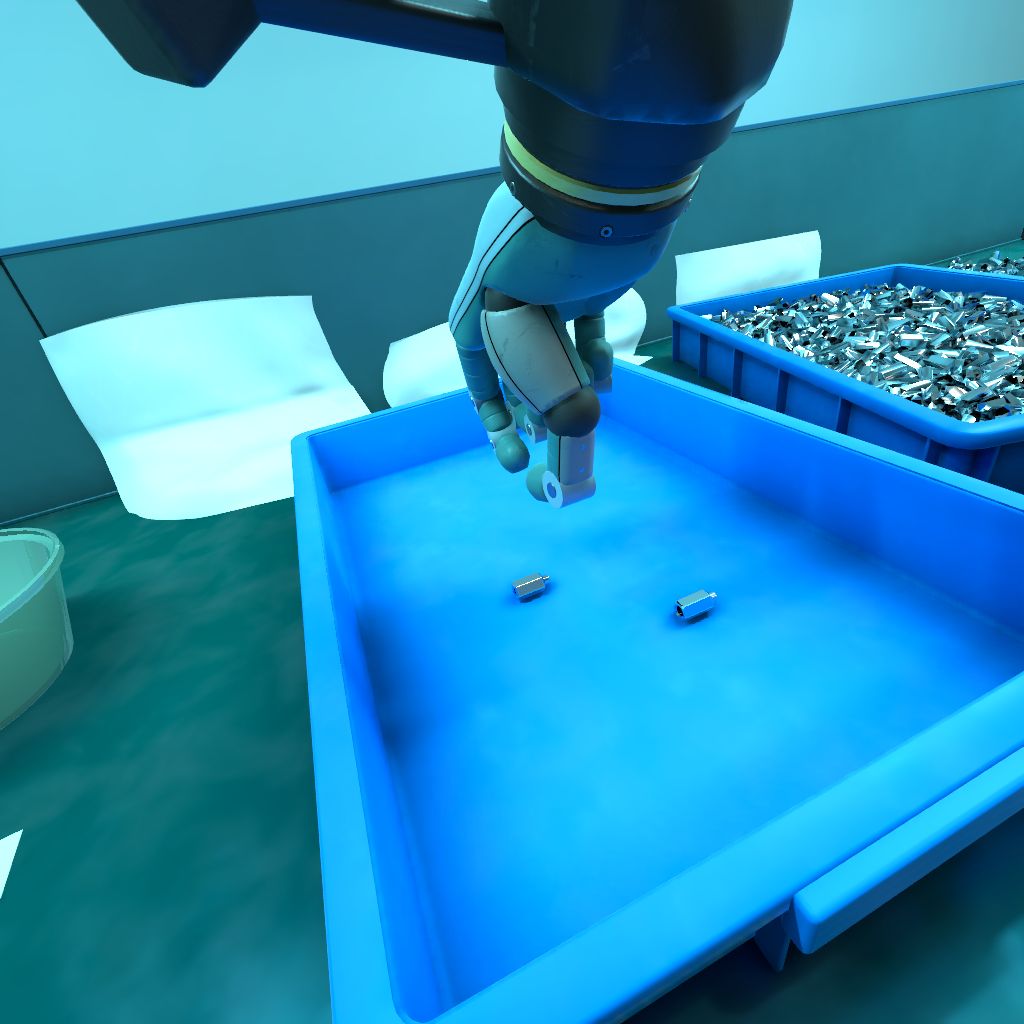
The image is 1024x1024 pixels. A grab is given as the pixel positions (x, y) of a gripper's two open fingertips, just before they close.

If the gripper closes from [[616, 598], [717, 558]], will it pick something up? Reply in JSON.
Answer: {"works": false, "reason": "misses"}

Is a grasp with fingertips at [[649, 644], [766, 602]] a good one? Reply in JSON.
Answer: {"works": false, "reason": "slips"}

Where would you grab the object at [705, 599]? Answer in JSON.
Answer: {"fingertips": [[678, 591], [717, 629]]}

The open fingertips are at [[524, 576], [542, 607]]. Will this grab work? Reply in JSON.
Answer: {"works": true}

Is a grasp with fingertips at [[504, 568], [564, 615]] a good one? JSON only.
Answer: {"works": true}

